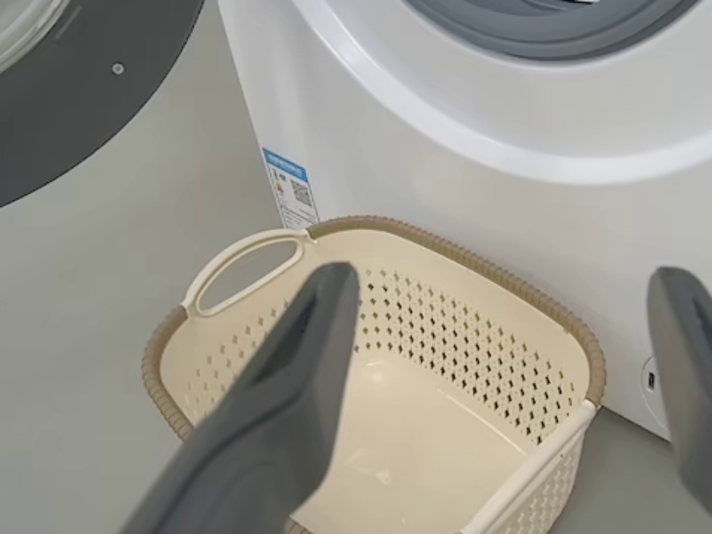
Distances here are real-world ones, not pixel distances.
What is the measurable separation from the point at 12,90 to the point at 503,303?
1.100 feet

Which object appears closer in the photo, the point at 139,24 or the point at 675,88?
the point at 675,88

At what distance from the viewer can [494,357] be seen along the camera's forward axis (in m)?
0.540

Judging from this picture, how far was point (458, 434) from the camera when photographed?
0.567 m

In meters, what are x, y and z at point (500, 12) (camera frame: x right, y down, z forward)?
(0.086, -0.152, 0.418)

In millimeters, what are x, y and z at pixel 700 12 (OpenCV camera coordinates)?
(166, -122, 321)

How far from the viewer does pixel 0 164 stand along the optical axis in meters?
0.479

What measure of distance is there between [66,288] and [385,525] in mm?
428

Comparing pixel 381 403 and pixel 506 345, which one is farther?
pixel 381 403

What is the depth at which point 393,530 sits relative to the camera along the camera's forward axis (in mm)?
519

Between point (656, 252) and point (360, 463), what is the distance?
0.277 meters

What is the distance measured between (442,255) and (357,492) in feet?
0.579

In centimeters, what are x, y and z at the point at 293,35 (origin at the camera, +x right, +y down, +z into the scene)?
(-4.7, -17.4, 54.6)

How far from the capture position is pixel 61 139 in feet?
1.604

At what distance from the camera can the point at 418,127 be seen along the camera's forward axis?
0.501 m

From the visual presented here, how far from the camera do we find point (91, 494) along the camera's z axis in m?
0.591

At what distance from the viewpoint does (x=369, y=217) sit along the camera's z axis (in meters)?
0.568

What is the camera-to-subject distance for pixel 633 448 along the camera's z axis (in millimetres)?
519

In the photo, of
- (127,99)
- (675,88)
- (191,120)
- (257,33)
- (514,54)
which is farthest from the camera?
(191,120)

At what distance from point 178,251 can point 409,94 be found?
37.5cm

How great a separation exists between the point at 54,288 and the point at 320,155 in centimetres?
33.1

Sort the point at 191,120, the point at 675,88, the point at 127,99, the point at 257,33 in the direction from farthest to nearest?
1. the point at 191,120
2. the point at 257,33
3. the point at 127,99
4. the point at 675,88
